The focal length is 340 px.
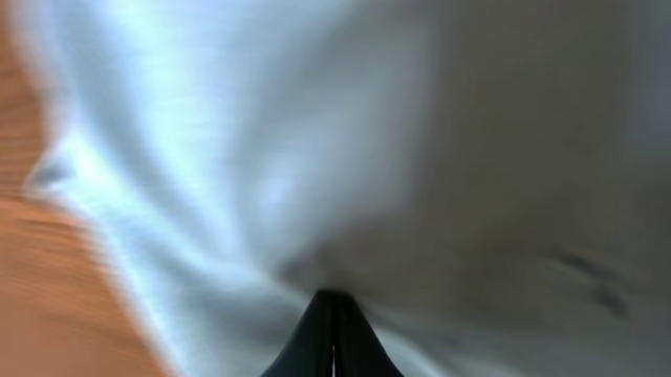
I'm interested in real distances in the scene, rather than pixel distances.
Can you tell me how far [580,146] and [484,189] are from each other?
22 millimetres

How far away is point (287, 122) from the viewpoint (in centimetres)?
9.8

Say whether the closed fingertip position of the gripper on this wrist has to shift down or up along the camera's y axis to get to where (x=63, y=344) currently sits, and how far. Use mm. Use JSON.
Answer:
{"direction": "down", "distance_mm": 59}

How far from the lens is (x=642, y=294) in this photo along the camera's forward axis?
0.080 m

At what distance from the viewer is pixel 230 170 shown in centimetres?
11.2

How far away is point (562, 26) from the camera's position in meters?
0.069

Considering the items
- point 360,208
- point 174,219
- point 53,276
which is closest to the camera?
point 360,208

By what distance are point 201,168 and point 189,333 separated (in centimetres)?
8.2

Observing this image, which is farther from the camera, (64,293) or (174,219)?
(64,293)

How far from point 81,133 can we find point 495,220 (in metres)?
0.151

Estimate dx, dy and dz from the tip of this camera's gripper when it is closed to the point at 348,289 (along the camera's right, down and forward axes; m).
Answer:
(0.005, -0.001, 0.015)

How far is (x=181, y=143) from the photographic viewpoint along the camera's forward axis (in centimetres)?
11.5

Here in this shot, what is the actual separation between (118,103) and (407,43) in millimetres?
102

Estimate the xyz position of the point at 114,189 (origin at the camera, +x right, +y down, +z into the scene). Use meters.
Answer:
(-0.090, 0.000, 0.136)

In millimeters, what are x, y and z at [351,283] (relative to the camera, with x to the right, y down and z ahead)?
(5, 30, 109)

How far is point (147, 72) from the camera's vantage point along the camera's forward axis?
11.1cm

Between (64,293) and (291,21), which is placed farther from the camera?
(64,293)

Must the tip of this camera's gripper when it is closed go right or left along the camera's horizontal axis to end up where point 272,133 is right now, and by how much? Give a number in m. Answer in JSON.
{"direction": "left", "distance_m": 0.018}

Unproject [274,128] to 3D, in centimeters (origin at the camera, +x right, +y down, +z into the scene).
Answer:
(-1.9, -1.8, 10.1)

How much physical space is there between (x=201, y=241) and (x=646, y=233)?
132mm

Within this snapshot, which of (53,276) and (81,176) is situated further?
(53,276)

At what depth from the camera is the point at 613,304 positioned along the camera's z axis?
0.083 m

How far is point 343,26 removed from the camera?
0.084m

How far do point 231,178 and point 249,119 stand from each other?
0.86 inches

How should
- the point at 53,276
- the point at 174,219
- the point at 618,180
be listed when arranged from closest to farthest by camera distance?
1. the point at 618,180
2. the point at 174,219
3. the point at 53,276

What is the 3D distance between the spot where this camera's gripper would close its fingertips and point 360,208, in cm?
2.9

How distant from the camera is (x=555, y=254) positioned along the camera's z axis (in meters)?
0.084
